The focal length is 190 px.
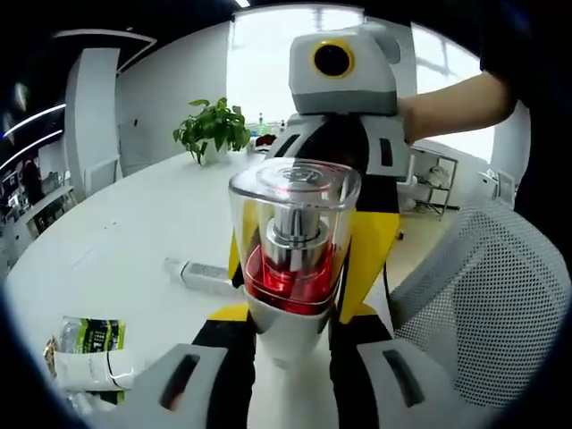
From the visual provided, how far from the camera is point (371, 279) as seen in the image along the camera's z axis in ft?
0.22

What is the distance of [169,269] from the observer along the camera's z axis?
0.20 m

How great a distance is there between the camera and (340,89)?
10.5 centimetres

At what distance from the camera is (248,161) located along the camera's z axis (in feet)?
2.83

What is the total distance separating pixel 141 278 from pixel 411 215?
251.5 centimetres

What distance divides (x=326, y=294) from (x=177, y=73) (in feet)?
10.38

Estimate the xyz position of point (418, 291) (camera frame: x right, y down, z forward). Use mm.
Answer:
(147, 89, 166)

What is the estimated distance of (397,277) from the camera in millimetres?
1194

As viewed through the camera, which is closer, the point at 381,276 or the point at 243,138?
the point at 381,276

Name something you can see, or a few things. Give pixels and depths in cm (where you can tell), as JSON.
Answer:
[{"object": "potted plant", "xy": [213, 127], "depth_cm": 71.0}, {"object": "mesh office chair", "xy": [487, 304]}, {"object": "clear domed cap", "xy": [293, 246]}]

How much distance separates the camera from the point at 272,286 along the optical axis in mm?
64

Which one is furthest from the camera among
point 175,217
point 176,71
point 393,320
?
point 176,71

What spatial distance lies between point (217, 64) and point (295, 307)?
2806 millimetres

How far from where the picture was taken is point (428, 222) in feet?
6.16

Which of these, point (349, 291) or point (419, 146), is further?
point (419, 146)

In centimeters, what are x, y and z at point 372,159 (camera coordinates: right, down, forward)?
(4.4, -2.9, 9.2)

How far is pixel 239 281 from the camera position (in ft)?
0.29

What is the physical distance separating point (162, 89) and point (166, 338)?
10.578 ft
